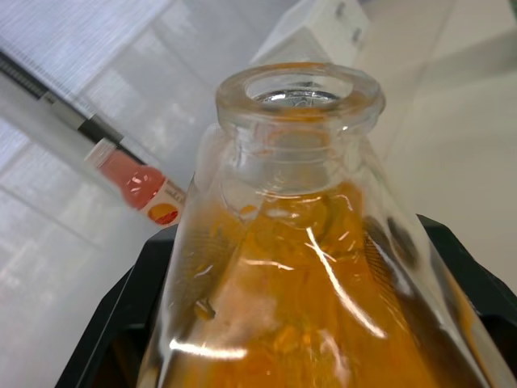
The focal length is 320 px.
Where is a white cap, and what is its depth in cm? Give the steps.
Pixel: (102, 149)
Edge pixels: (90, 165), (110, 141)
Size in pixels = sqrt((110 - 90)^2 + (165 - 141)^2) = 31 px
True size ≈ 3.9 cm
Distance = focal length * true size / size in pixels = 320 * 3.9 / 31 = 40.3 cm
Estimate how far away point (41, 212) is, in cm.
58.4
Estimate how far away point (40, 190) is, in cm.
58.6
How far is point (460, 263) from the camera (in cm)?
6.9
